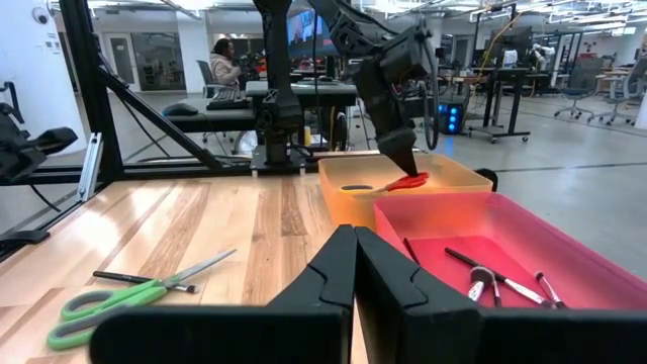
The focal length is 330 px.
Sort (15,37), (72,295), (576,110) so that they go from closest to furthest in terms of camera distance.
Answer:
(72,295)
(15,37)
(576,110)

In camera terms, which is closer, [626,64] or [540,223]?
[540,223]

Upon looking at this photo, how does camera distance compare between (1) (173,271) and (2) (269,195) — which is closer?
(1) (173,271)

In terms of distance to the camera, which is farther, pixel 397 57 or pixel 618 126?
pixel 618 126

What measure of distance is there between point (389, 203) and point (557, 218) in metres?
2.442

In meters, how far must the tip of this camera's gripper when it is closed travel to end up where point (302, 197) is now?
0.515

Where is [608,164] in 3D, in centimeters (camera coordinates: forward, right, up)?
(344.2, 302.2, 20.3)

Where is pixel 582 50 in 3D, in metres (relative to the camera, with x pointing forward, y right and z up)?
(5.153, 4.121, 2.122)

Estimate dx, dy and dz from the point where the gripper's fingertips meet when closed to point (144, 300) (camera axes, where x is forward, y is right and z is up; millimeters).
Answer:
(234, -201, -106)

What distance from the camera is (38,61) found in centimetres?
304.6

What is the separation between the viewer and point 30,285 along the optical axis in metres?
0.377

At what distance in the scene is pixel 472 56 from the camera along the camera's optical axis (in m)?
4.812

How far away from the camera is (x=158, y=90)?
4675 millimetres

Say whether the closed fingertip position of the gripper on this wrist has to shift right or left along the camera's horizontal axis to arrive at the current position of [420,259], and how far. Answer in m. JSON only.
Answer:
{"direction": "right", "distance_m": 0.116}

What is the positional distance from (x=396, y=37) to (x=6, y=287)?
0.593 metres

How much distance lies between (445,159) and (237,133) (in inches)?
31.17

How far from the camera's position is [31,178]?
70.2 cm

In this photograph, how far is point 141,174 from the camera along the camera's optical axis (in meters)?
0.723

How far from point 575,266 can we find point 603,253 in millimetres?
2089

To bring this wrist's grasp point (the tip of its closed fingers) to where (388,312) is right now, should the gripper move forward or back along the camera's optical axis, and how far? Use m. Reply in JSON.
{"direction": "back", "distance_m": 0.044}

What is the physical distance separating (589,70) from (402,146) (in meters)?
6.502

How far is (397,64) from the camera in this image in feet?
1.577

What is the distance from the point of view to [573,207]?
246.2 cm

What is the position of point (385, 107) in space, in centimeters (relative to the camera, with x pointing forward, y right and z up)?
(51.9, 9.8, 12.0)

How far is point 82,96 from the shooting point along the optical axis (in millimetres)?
631

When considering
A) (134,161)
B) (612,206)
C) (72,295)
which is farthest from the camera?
(612,206)

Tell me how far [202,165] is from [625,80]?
6690 mm
